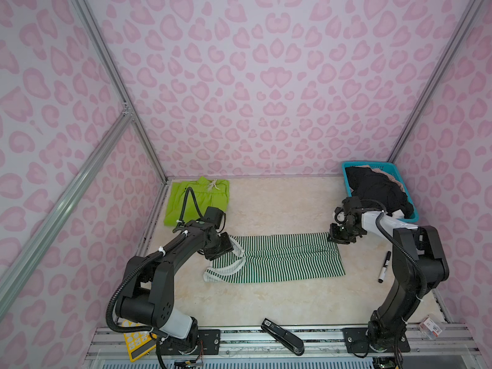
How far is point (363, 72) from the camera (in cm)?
87.4
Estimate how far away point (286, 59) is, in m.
0.846
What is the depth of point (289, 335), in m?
0.723
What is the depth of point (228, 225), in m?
1.044
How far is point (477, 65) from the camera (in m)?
0.733
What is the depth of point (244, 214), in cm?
107.7
